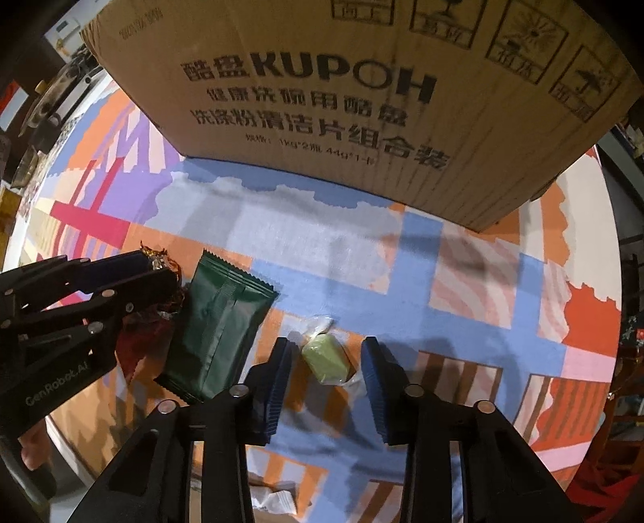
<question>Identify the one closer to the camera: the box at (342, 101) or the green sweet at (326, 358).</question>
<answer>The nearer one is the box.</answer>
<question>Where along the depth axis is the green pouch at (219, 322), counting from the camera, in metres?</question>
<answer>Close to 0.129 m.</answer>
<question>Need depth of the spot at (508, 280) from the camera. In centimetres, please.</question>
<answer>Depth: 13.0 cm.</answer>
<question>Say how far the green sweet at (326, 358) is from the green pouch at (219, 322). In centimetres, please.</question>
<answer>Approximately 6.2 cm.</answer>
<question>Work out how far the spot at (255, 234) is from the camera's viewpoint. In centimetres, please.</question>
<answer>That's 14.8 cm.</answer>
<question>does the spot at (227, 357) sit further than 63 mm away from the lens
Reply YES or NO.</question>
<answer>YES</answer>
